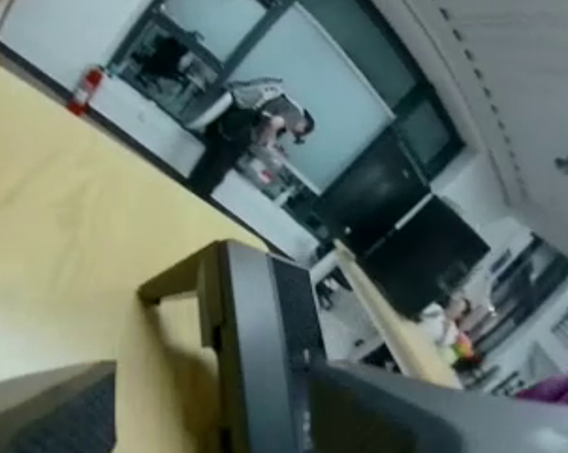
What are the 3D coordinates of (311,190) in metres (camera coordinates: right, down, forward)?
(0.298, -0.384, 3.104)

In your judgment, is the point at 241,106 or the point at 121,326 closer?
the point at 121,326

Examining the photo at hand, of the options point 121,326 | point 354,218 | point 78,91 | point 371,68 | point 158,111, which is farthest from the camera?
point 371,68

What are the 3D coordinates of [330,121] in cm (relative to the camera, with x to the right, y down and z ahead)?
(48.2, -103.9, 279.6)

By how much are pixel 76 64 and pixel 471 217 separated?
3.932 m

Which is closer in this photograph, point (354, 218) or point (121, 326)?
point (121, 326)

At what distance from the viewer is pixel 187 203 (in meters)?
0.403

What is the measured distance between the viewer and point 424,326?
1.253m

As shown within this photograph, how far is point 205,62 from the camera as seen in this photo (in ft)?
7.268

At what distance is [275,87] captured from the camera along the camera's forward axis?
191.1cm

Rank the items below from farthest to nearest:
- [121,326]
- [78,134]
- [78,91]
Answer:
[78,91], [78,134], [121,326]

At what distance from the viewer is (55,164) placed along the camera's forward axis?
218 mm

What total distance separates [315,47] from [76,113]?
2157 mm

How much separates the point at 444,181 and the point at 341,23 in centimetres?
201.6

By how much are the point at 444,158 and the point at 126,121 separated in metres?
3.460

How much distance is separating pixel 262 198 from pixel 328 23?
5.848 feet

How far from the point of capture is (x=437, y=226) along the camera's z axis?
1178 mm

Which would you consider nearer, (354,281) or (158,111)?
(354,281)

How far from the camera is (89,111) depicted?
187.2cm

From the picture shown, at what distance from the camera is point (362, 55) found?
8.483ft

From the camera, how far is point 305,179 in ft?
9.928

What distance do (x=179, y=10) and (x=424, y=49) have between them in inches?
88.73

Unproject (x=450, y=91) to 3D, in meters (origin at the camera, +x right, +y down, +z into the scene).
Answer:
(1.755, -1.352, 2.703)
